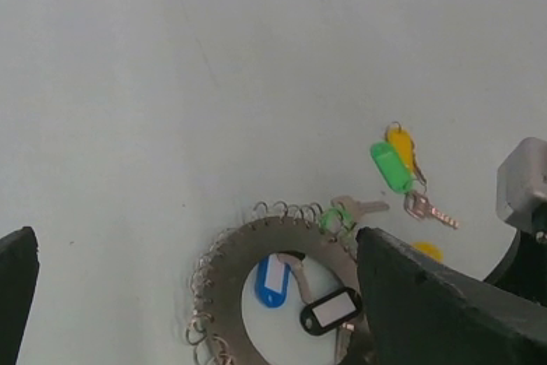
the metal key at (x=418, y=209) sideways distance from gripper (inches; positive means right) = 7.1
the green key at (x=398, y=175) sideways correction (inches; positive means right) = 6.5
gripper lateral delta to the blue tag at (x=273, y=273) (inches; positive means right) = 2.0
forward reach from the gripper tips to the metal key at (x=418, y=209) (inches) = 7.2
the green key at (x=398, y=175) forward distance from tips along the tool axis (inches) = 8.2
